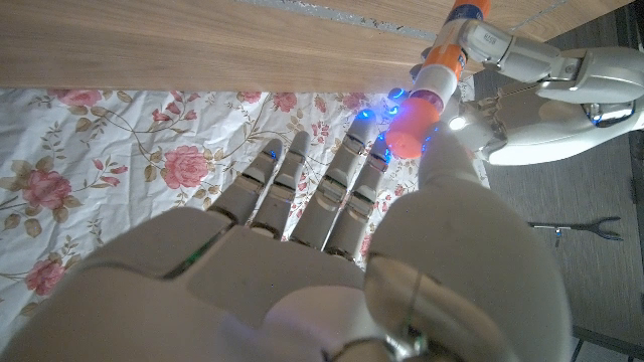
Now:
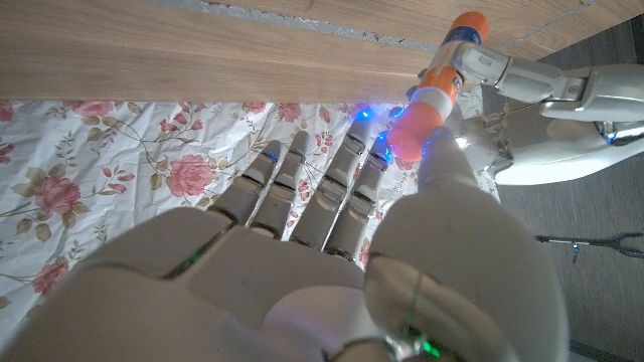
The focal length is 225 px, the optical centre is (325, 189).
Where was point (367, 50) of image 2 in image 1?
[365, 37]
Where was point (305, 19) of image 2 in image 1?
[304, 4]
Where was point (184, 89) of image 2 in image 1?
[177, 78]
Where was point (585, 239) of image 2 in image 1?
[567, 224]
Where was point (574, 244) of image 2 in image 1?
[556, 229]
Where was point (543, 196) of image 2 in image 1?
[529, 184]
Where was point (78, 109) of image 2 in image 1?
[64, 98]
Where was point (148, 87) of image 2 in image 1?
[139, 75]
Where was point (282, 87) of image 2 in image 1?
[277, 76]
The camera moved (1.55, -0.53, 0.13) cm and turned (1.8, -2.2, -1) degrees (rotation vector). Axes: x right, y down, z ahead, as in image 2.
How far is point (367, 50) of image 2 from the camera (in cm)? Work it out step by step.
In image 1: (365, 37)
Lens distortion: small, but non-square pixels can throw off triangulation
Estimated depth ≈ 40.5 cm
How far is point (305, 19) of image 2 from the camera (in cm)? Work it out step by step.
In image 1: (304, 4)
Lens distortion: small, but non-square pixels can throw off triangulation
Estimated depth ≈ 30.2 cm
